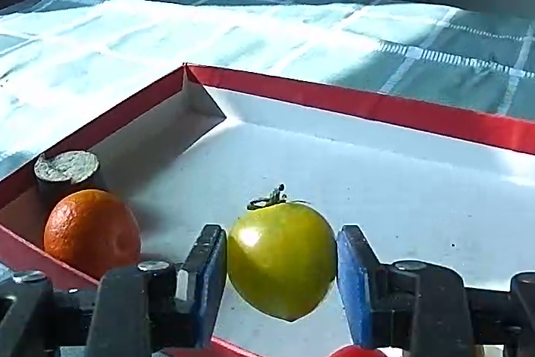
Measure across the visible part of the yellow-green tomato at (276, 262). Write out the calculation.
True size ≈ 2.8 cm
Edge pixels: (245, 302), (317, 212)
Apparent size = √((317 − 245)² + (302 − 212)²) = 115 px
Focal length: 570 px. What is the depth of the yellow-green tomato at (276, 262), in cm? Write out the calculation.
Distance = focal length × true size ÷ apparent size = 570 × 2.8 ÷ 115 = 13.9 cm
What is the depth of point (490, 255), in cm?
25.0
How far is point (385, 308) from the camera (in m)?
0.090
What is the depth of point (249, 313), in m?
0.227
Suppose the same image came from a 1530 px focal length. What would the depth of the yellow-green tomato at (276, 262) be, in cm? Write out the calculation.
Distance = focal length × true size ÷ apparent size = 1530 × 2.8 ÷ 115 = 37.3 cm
